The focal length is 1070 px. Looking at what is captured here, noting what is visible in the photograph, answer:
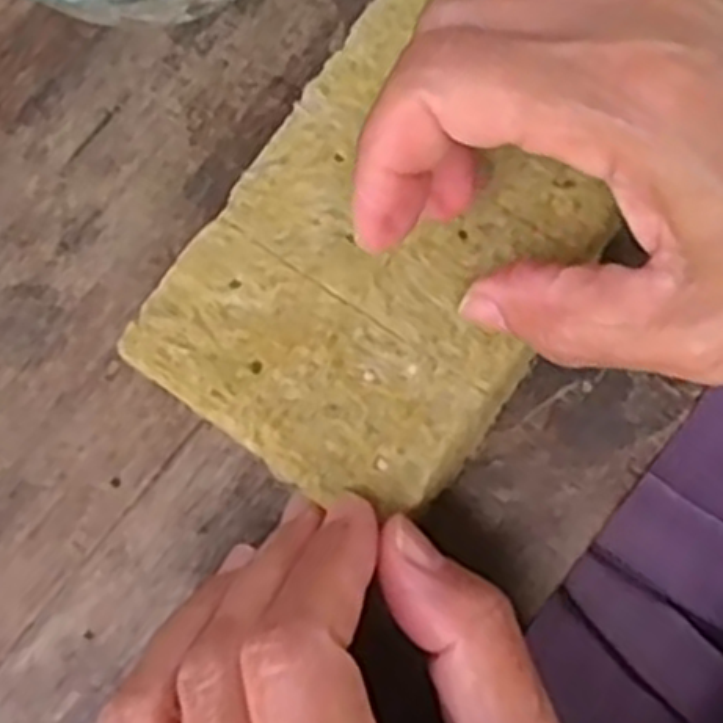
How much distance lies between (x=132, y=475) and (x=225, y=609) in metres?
0.055

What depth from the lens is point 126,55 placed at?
27.4 centimetres

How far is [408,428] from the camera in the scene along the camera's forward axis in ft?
0.750

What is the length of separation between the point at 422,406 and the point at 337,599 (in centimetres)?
4.9

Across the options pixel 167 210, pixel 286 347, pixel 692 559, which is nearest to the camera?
pixel 286 347

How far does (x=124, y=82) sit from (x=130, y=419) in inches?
3.42

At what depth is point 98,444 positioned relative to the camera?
25.7cm

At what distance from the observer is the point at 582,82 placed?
176 mm

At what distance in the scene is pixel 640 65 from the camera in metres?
0.174

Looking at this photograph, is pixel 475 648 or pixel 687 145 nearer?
pixel 687 145

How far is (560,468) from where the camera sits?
0.799 feet

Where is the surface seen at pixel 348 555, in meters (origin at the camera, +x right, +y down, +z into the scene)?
(-0.002, 0.036, 0.207)

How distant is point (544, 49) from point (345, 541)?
0.100m

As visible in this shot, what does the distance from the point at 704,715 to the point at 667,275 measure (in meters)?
0.262

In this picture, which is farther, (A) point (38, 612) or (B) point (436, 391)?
(A) point (38, 612)

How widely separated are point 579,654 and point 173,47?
0.856 feet

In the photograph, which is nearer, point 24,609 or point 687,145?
point 687,145

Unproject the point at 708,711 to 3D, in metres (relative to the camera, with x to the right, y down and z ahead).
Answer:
(0.128, 0.128, 0.400)

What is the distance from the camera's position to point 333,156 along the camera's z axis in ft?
0.792

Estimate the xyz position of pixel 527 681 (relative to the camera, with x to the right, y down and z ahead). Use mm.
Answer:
(33, 62, 215)

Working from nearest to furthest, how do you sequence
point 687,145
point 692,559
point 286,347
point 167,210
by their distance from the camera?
point 687,145 < point 286,347 < point 167,210 < point 692,559

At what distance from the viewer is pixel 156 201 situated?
0.267 meters

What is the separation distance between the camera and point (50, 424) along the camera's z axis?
0.852 feet
